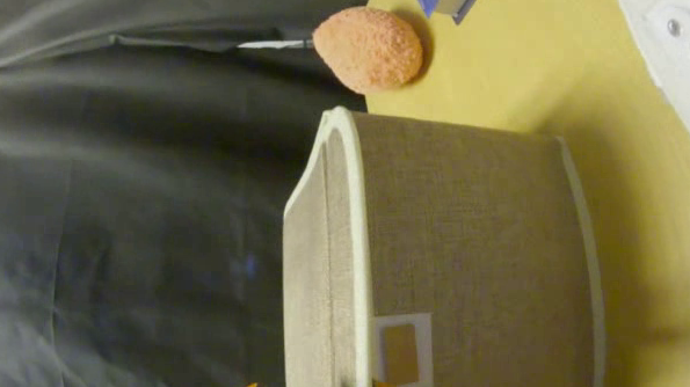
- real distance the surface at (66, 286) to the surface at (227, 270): 32.0cm
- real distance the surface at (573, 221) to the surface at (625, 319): 8.0cm
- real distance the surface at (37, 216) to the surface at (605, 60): 88.2cm
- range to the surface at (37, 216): 57.9cm
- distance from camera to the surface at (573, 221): 21.4cm
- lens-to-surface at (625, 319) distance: 17.6cm
